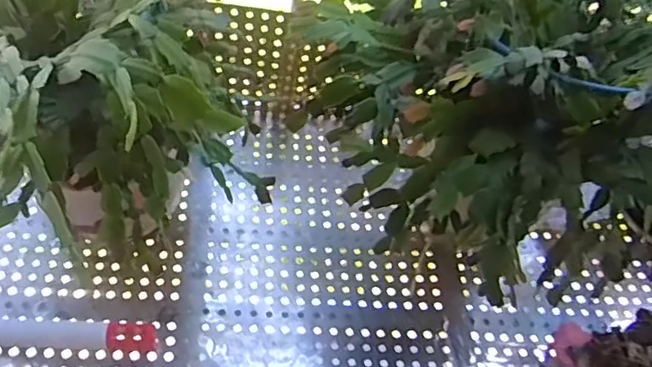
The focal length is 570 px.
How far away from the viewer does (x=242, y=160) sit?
0.753m

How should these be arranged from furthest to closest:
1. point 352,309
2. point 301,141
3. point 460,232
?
point 301,141, point 352,309, point 460,232

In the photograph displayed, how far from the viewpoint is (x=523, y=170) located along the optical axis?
51.1 centimetres

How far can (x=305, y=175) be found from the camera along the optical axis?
76.1 cm

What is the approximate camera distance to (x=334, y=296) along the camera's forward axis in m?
0.655

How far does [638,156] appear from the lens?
1.863 ft

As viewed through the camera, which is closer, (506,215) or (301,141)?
(506,215)

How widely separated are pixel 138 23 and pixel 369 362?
416 mm

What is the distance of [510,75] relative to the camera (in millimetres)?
445

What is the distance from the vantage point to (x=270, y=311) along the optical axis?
634 millimetres

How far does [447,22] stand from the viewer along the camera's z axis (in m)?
0.481

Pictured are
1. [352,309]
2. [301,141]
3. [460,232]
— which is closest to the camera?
[460,232]

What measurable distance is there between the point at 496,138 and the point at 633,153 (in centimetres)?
15.2

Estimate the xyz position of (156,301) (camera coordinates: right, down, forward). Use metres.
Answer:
(-0.191, 0.133, 0.619)

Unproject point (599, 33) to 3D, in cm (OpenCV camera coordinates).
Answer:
(25.8, -14.0, 60.0)

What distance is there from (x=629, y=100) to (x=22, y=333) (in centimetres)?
59.4

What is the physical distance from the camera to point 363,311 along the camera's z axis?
2.135 ft

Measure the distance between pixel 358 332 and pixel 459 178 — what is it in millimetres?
230

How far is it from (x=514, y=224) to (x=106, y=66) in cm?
35.2

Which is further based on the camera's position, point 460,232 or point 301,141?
point 301,141

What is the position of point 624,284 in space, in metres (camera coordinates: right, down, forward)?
(0.360, 0.126, 0.731)

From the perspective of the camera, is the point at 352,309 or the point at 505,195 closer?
the point at 505,195

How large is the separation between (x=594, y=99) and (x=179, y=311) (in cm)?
44.3
